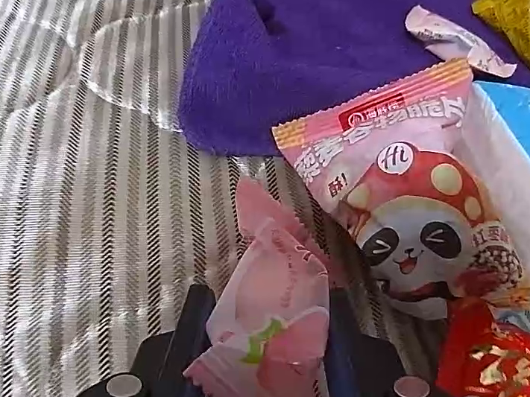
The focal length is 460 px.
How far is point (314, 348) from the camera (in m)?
0.104
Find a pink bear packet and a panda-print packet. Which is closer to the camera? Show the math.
Pink bear packet: pixel (268, 323), depth: about 10.6 cm
Panda-print packet: pixel (376, 159), depth: about 14.4 cm
Depths: 10.6 < 14.4
Answer: pink bear packet
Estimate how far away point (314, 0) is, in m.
0.264
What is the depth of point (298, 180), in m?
0.186
